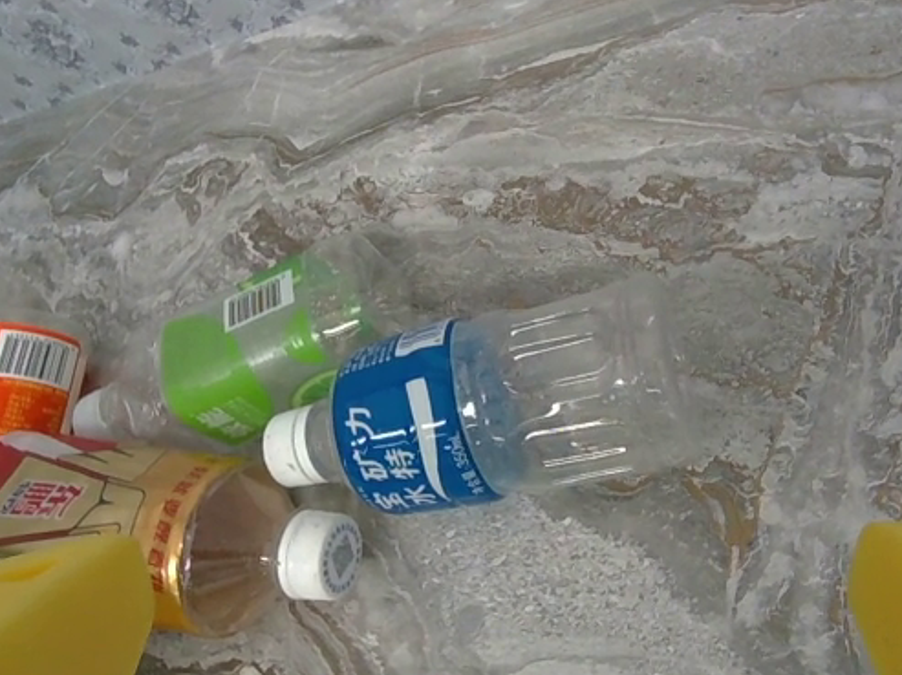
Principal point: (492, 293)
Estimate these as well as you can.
Find x, y, z, in cm, such that the blue-labelled bottle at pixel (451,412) is at the fingertip point plus (x, y, z) along the camera axes x forward, y left, z up. -> (13.7, 1.5, -0.3)
